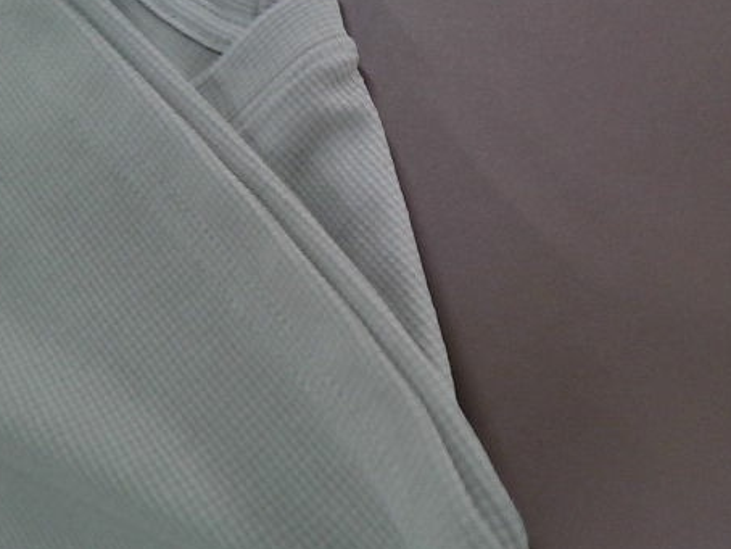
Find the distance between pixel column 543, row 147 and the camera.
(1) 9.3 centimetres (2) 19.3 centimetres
(2) 19.3 centimetres

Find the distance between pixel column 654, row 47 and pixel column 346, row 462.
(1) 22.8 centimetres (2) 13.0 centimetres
(2) 13.0 centimetres

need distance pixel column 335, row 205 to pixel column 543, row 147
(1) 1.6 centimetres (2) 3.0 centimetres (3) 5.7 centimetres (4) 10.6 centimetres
(3) 5.7 centimetres

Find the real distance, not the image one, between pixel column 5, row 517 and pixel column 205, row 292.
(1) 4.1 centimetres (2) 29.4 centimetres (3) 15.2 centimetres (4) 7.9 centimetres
(4) 7.9 centimetres

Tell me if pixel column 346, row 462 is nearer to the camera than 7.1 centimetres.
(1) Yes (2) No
(2) No

